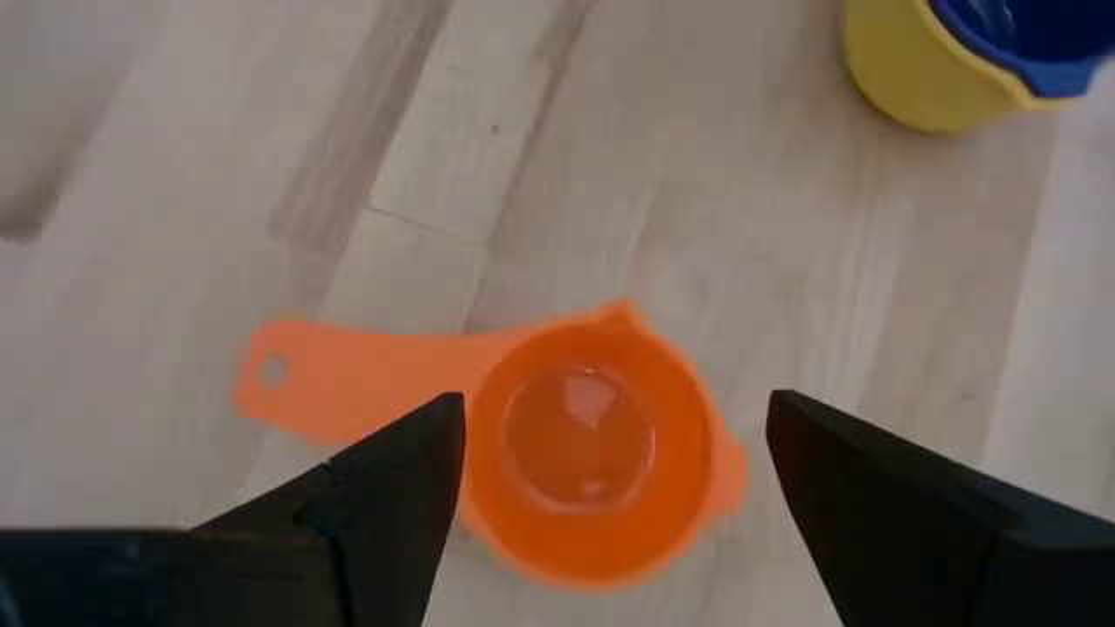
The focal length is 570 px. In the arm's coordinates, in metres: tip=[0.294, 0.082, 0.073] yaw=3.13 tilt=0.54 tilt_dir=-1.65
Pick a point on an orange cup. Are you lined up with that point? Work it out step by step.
Orange cup: at (593, 443)
Where the gripper would land: (583, 416)
Error right in the image ≈ 0.003 m
Error up in the image ≈ -0.009 m
Image right, in the arm's axes = (cos(yaw), sin(yaw)) = (cos(3.13), sin(3.13)) = (-1.000, 0.012)
Image up, in the arm's axes = (-sin(yaw), cos(yaw)) = (-0.012, -1.000)
Move = error right · image right + error up · image up = 0.003 · (-1.000, 0.012) + (-0.009) · (-0.012, -1.000) = (-0.003, 0.009) m
New position = tip + move = (0.294, 0.082) + (-0.003, 0.009) = (0.291, 0.091) m
Distance to move = √((-0.003)² + 0.009²) = 0.009 m
Lined up (within 0.02 m)? 0.009 < 0.02, so yes
